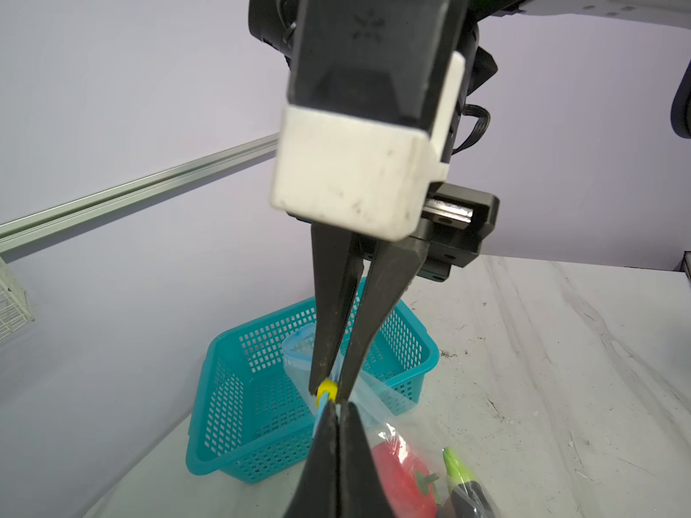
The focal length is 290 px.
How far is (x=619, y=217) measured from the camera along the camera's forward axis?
62.8cm

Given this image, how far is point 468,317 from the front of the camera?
592 millimetres

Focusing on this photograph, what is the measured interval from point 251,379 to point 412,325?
0.341 m

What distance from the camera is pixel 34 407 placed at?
1.368ft

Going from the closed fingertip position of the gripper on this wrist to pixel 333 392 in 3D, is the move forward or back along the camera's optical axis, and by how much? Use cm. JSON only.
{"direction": "forward", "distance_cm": 3.9}

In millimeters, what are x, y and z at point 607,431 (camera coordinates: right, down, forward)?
(326, 201, 370)

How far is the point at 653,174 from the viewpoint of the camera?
1.868 feet

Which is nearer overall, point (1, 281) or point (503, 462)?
point (1, 281)

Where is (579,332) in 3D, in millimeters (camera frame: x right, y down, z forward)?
(396, 116, 500)

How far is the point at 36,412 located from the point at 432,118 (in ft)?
2.078

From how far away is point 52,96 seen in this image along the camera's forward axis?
0.383 meters

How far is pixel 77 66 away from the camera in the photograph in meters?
0.399

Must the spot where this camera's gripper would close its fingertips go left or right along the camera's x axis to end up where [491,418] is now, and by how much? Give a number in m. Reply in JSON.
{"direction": "right", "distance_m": 0.208}

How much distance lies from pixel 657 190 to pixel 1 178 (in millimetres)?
1065

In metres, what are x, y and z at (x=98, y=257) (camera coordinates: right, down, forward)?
(-0.385, -0.002, 0.450)

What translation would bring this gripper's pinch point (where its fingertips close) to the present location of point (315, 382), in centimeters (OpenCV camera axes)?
(-1.3, 0.4, 4.3)

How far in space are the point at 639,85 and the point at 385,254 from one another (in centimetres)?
71.4

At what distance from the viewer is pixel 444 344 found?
21.65 inches

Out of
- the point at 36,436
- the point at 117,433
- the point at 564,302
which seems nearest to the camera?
the point at 36,436

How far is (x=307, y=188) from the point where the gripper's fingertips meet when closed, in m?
0.072

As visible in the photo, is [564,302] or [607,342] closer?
[607,342]

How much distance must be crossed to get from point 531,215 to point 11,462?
1.040 metres

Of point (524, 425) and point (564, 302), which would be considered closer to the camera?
point (524, 425)

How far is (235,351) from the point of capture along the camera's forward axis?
56.5 centimetres

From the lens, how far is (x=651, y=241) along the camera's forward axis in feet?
2.021

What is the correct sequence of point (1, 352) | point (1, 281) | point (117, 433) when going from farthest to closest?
1. point (117, 433)
2. point (1, 352)
3. point (1, 281)

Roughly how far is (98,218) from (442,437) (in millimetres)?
594
